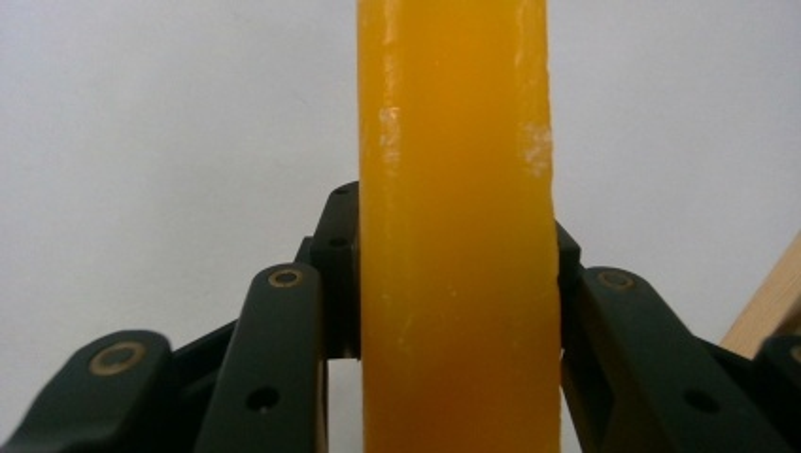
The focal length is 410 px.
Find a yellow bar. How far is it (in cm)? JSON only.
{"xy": [458, 233], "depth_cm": 7.1}
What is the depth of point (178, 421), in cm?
6.2
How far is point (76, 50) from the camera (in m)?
0.18
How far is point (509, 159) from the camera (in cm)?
7.1
